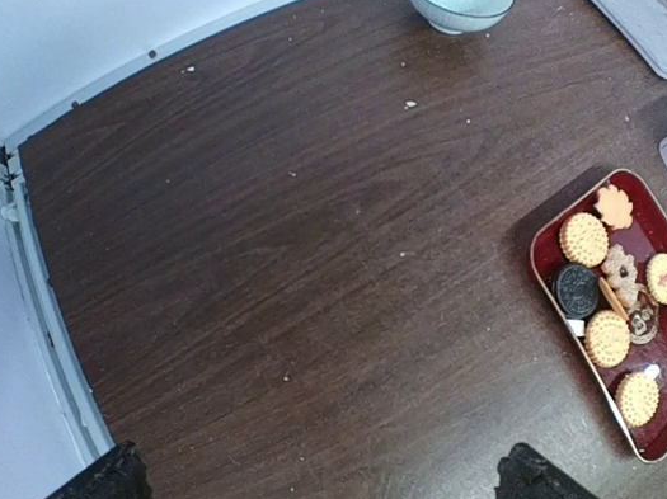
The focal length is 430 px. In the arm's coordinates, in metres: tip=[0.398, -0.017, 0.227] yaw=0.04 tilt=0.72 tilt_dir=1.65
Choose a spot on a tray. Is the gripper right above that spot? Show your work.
Tray: pixel (651, 236)
Spot straight below the gripper: (332, 410)
Gap right in the picture ≈ 0.310 m
Gap up in the picture ≈ 0.136 m
Picture right, in the arm's axes = (cos(yaw), sin(yaw)) = (cos(0.04), sin(0.04)) = (0.999, 0.040)
Picture up, in the arm's axes = (-sin(yaw), cos(yaw)) = (-0.040, 0.999)
Move = gap right × picture right + gap up × picture up = 0.310 × (0.999, 0.040) + 0.136 × (-0.040, 0.999) = (0.304, 0.148) m
Goal = tip + move = (0.398, -0.017) + (0.304, 0.148) = (0.702, 0.131) m
Length of the move = √(0.304² + 0.148²) = 0.338 m
Lined up (within 0.02 m)? 0.338 ≥ 0.02, so no
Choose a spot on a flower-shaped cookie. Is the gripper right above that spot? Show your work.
Flower-shaped cookie: pixel (614, 205)
Spot straight below the gripper: (332, 410)
Gap right in the picture ≈ 0.258 m
Gap up in the picture ≈ 0.161 m
Picture right, in the arm's axes = (cos(yaw), sin(yaw)) = (cos(0.04), sin(0.04)) = (0.999, 0.040)
Picture up, in the arm's axes = (-sin(yaw), cos(yaw)) = (-0.040, 0.999)
Move = gap right × picture right + gap up × picture up = 0.258 × (0.999, 0.040) + 0.161 × (-0.040, 0.999) = (0.251, 0.171) m
Goal = tip + move = (0.398, -0.017) + (0.251, 0.171) = (0.649, 0.154) m
Length of the move = √(0.251² + 0.171²) = 0.304 m
Lined up (within 0.02 m)? 0.304 ≥ 0.02, so no
